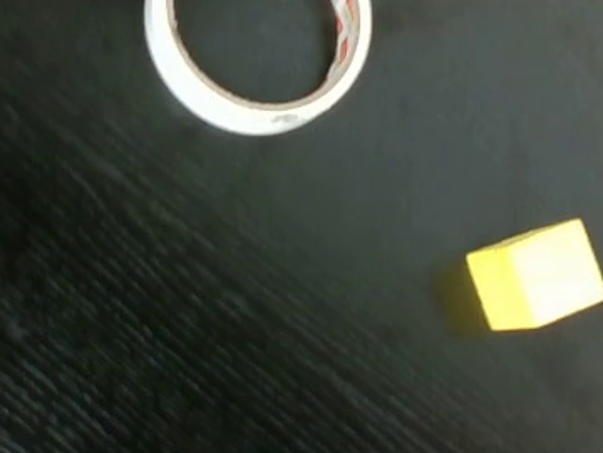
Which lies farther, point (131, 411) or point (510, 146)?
point (510, 146)

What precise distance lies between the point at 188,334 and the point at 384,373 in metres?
0.089

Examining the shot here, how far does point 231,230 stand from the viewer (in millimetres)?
419

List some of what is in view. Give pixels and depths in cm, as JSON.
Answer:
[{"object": "yellow cube", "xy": [535, 274], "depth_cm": 42.6}, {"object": "tape roll", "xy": [258, 12], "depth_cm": 43.5}]

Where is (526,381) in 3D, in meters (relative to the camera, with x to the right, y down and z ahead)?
(0.101, 0.070, 0.463)

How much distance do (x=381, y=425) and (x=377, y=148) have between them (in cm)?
12.0

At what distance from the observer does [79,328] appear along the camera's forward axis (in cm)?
39.2

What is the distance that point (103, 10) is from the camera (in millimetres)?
410

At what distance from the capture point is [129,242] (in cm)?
40.3

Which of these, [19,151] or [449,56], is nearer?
[19,151]

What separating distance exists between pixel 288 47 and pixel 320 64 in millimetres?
16

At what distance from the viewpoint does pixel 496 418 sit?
456 millimetres

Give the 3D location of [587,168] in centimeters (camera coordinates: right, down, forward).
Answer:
(13.2, -2.7, 48.7)

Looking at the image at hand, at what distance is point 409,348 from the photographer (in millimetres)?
444

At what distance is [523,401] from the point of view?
46.2 cm

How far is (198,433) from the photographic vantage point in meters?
0.405

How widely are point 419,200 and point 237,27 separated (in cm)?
11.0

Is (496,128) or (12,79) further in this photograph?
(496,128)
